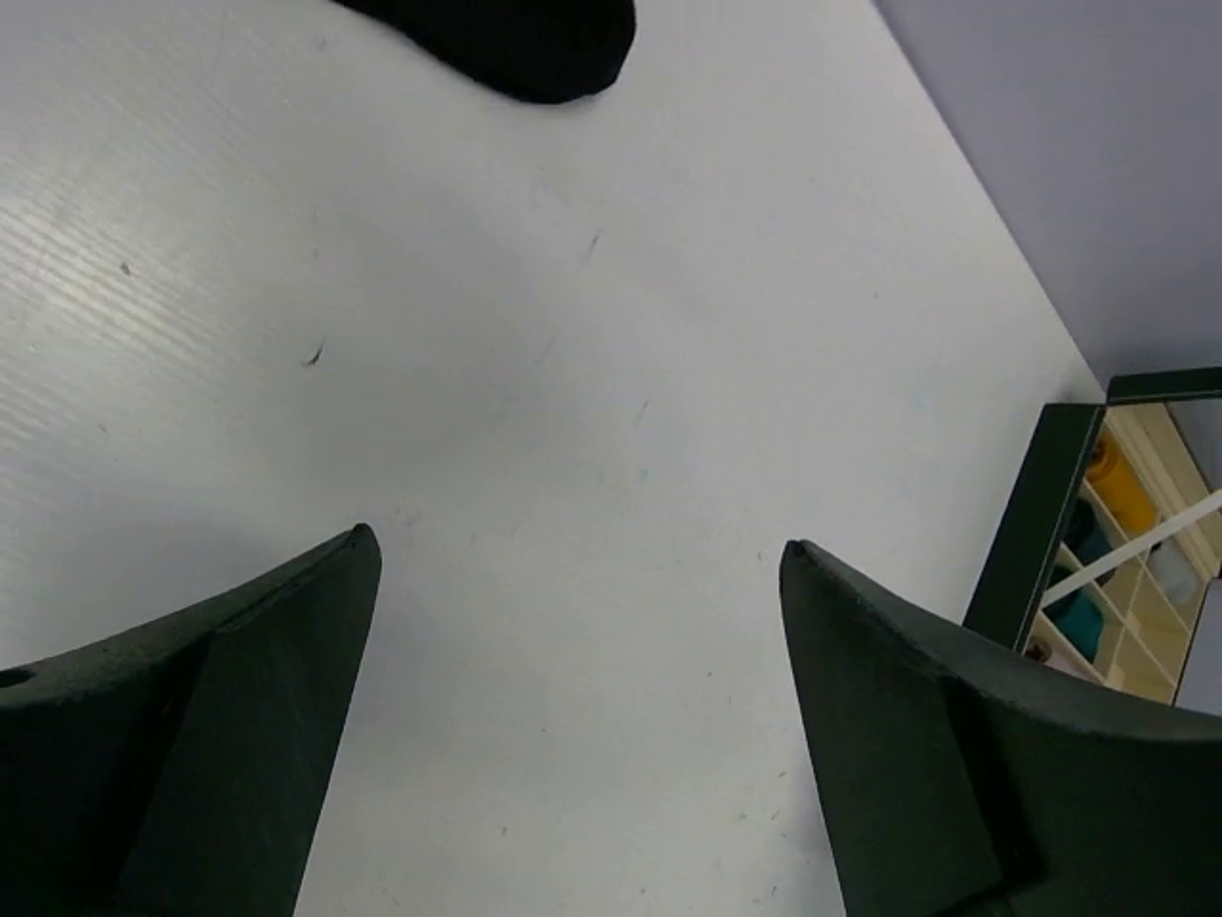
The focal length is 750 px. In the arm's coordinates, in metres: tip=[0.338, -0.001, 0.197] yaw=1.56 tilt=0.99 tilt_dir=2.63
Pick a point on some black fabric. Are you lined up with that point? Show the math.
Black fabric: at (548, 52)
Where the gripper would land, going straight down: (319, 482)
Error right in the image ≈ 0.096 m
Error up in the image ≈ 0.192 m
Image right, in the arm's axes = (cos(yaw), sin(yaw)) = (cos(1.56), sin(1.56)) = (0.011, 1.000)
Image up, in the arm's axes = (-sin(yaw), cos(yaw)) = (-1.000, 0.011)
Move = error right × image right + error up × image up = 0.096 × (0.011, 1.000) + 0.192 × (-1.000, 0.011) = (-0.191, 0.098) m
New position = tip + move = (0.338, -0.001) + (-0.191, 0.098) = (0.147, 0.097) m
Distance to move = √((-0.191)² + 0.098²) = 0.215 m
Lined up (within 0.02 m)? 0.215 ≥ 0.02, so no
